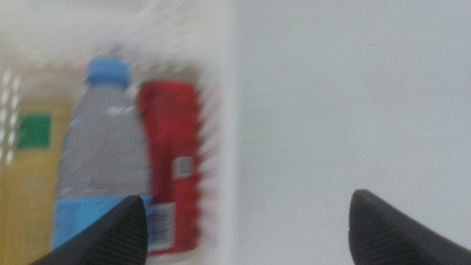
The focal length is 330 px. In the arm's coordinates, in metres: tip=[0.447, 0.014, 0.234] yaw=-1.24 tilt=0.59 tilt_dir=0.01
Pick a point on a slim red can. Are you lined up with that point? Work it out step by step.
Slim red can: at (171, 169)
Spot straight below the gripper: (203, 203)
Gap right in the picture ≈ -0.026 m
Gap up in the picture ≈ 0.028 m
Picture right, in the arm's axes = (cos(yaw), sin(yaw)) = (cos(-1.24), sin(-1.24)) = (0.325, -0.946)
Picture up, in the arm's axes = (-sin(yaw), cos(yaw)) = (0.946, 0.325)
Move = gap right * picture right + gap up * picture up = -0.026 * (0.325, -0.946) + 0.028 * (0.946, 0.325) = (0.018, 0.034) m
Target = tip + move = (0.447, 0.014) + (0.018, 0.034) = (0.465, 0.048) m
Length of the move = sqrt(0.018^2 + 0.034^2) = 0.038 m
Lined up (within 0.02 m)? 0.038 >= 0.02, so no
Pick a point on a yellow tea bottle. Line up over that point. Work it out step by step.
Yellow tea bottle: at (26, 177)
Spot straight below the gripper: (203, 203)
Gap right in the picture ≈ -0.140 m
Gap up in the picture ≈ 0.028 m
Picture right, in the arm's axes = (cos(yaw), sin(yaw)) = (cos(-1.24), sin(-1.24)) = (0.325, -0.946)
Picture up, in the arm's axes = (-sin(yaw), cos(yaw)) = (0.946, 0.325)
Move = gap right * picture right + gap up * picture up = -0.140 * (0.325, -0.946) + 0.028 * (0.946, 0.325) = (-0.019, 0.142) m
Target = tip + move = (0.447, 0.014) + (-0.019, 0.142) = (0.428, 0.156) m
Length of the move = sqrt((-0.019)^2 + 0.142^2) = 0.143 m
Already lined up (within 0.02 m)? 0.143 >= 0.02, so no
